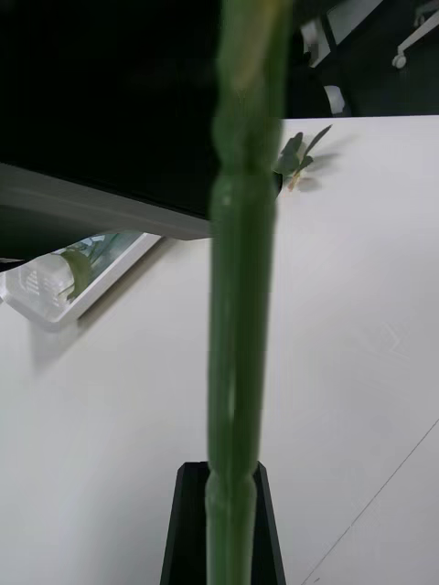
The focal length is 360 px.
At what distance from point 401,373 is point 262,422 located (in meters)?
0.116

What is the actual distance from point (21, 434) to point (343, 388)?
0.444 metres

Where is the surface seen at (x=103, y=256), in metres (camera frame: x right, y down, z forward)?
(-0.208, -0.070, 0.675)

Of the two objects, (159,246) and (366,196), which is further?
(159,246)

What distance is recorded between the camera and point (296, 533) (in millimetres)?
239

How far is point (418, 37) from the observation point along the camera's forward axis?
1.862m

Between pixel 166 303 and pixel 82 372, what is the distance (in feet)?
0.510

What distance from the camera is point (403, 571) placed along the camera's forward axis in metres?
0.200

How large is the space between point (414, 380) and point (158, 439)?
236 millimetres

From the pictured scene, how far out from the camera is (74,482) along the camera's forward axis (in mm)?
383

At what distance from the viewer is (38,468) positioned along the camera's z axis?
1.414ft

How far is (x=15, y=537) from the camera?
383 millimetres

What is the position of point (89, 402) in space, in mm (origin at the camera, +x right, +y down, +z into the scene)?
(-158, 138, 452)

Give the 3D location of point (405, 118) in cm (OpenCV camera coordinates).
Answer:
(23.7, -21.8, 44.2)

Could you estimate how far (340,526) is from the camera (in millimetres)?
228

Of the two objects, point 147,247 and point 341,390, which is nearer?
point 341,390

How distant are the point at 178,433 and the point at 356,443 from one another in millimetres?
165

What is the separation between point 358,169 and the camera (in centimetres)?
43.2

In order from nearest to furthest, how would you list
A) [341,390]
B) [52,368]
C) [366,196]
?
[341,390], [366,196], [52,368]

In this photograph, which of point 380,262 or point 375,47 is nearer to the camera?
point 380,262

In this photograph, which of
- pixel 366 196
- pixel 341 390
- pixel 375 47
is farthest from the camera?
pixel 375 47

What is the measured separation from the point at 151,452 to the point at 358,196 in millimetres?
353

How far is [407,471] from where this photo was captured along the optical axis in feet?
0.742
